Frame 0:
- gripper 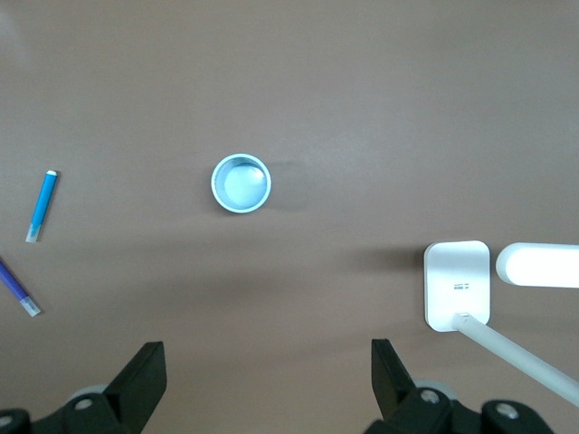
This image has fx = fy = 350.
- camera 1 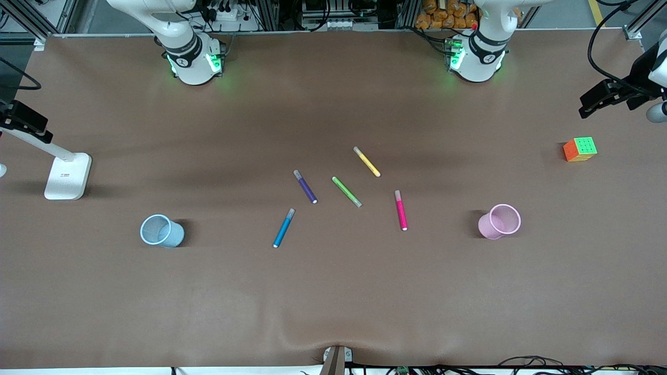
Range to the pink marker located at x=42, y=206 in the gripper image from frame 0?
0.604 meters
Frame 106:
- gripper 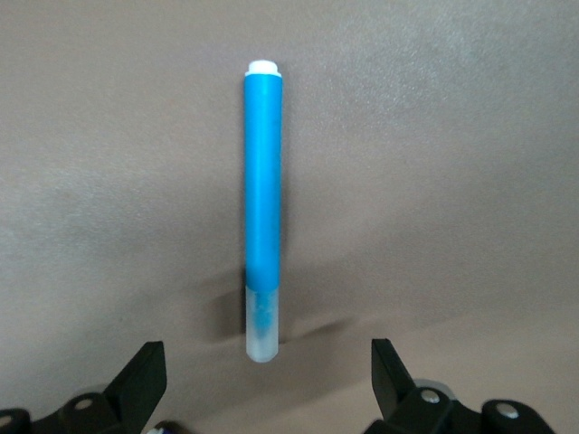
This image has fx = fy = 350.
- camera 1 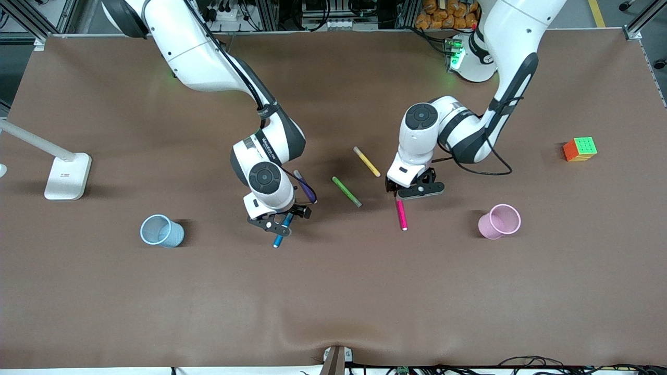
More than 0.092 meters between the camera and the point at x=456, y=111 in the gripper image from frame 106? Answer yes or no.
yes
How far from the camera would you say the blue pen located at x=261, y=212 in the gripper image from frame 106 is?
0.148 meters
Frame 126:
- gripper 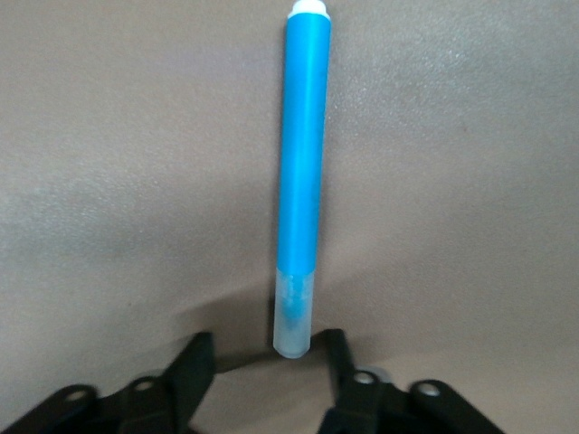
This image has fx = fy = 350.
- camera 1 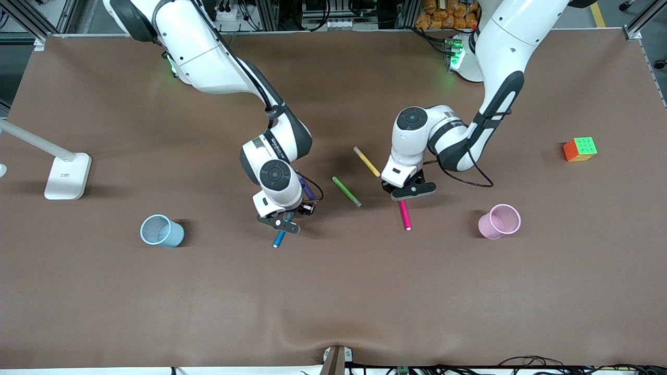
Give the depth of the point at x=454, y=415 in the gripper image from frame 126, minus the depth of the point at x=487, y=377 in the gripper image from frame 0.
-0.587 meters
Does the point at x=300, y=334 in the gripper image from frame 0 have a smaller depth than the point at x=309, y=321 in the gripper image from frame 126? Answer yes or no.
no
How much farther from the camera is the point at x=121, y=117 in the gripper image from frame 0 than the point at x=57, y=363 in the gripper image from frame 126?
0.459 meters
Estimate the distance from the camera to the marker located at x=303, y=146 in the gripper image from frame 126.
0.123 meters
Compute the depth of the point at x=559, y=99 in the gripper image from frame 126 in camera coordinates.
0.135 meters
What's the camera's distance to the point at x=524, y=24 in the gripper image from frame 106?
0.149 meters
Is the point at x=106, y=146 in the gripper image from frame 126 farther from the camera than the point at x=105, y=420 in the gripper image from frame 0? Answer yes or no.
yes
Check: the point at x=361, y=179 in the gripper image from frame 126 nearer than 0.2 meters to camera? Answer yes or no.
yes
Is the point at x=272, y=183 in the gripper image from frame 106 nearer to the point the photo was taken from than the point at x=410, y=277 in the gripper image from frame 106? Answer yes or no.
yes
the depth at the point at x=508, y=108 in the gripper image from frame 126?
0.136 meters
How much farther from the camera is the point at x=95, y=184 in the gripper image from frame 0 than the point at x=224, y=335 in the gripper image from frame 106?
0.445 meters
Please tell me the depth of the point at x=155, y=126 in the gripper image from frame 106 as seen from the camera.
0.152 meters
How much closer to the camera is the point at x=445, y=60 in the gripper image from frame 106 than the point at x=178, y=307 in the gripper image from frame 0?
0.491 meters
